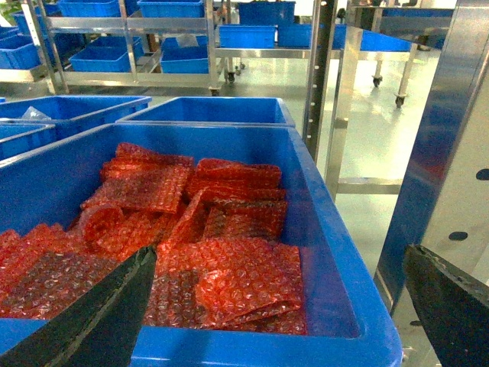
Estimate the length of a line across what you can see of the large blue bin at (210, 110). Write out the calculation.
Actual span ~ 34.2 cm
Endpoints: (147, 109), (289, 112)
Apparent span = sqrt((289 - 147)**2 + (112 - 109)**2) = 142 px
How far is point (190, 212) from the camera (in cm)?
37.9
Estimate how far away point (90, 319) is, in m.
0.068
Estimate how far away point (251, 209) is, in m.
0.445
